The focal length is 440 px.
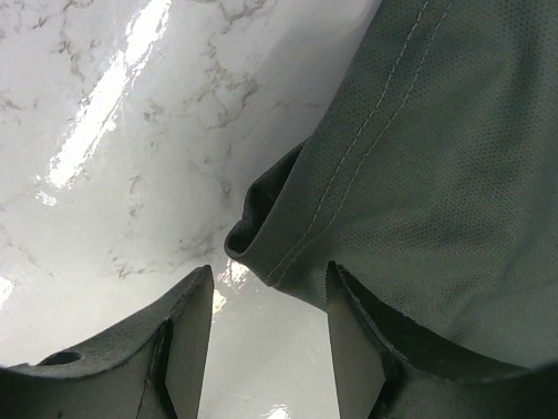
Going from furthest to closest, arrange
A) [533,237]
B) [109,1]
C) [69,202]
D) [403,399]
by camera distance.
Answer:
[533,237], [69,202], [109,1], [403,399]

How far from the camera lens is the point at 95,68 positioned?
12.9 centimetres

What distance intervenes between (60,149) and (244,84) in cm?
6.2

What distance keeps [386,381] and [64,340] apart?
0.138 metres

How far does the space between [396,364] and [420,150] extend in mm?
92

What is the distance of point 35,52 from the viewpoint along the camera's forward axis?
126mm

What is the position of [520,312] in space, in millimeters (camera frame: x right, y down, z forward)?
(102, 43, 182)

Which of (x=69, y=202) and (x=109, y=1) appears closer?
(x=109, y=1)

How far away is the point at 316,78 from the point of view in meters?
0.138

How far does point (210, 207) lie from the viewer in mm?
150

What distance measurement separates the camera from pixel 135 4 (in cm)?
12.4

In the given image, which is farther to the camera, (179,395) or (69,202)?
(69,202)

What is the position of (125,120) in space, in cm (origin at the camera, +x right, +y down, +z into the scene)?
(-4.8, -2.8, 13.6)

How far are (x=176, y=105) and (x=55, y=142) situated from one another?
4.0 cm

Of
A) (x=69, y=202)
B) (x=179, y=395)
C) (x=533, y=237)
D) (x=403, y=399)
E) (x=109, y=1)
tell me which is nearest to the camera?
(x=403, y=399)

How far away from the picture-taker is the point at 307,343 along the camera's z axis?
178 millimetres

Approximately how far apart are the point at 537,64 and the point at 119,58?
0.128 meters

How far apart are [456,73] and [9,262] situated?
0.162 m

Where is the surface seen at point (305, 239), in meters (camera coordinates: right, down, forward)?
(0.009, 0.010, 0.147)

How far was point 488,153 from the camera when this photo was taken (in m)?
0.147

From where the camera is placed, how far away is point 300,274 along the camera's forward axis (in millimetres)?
155

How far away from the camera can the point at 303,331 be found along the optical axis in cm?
17.5
